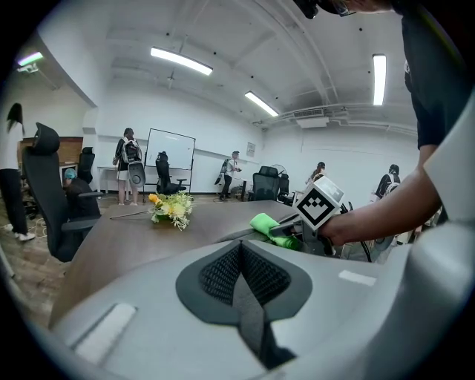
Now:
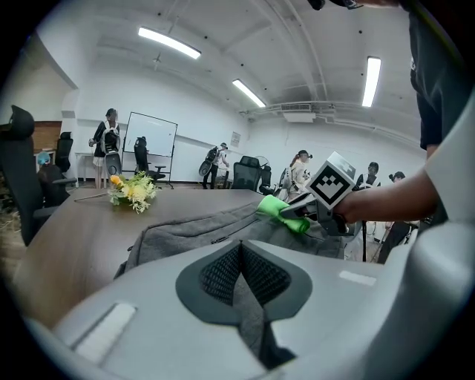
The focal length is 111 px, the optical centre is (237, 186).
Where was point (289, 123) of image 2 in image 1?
[303, 129]
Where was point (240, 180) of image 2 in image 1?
[259, 190]
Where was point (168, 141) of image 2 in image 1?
[187, 155]
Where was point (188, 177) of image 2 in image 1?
[208, 188]
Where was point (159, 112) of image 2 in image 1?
[177, 128]
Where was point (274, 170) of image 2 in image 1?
[291, 177]
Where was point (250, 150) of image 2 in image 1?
[266, 159]
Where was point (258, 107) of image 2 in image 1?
[271, 117]
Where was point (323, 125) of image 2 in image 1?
[337, 128]
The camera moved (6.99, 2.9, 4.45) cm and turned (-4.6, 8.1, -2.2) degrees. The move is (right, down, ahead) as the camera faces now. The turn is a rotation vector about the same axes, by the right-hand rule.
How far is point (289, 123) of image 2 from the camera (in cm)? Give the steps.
In image 1: (303, 129)
Lens distortion: too large to triangulate
Depth ~ 340.8 cm
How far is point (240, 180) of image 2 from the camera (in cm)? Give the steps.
In image 1: (259, 190)
Lens distortion: small
Corrected for the turn = (259, 190) rotated by (4.6, -8.1, 2.2) degrees = (243, 182)
Shift in x = 243 - 240 = 3 px, too small to triangulate
Depth ~ 184.8 cm
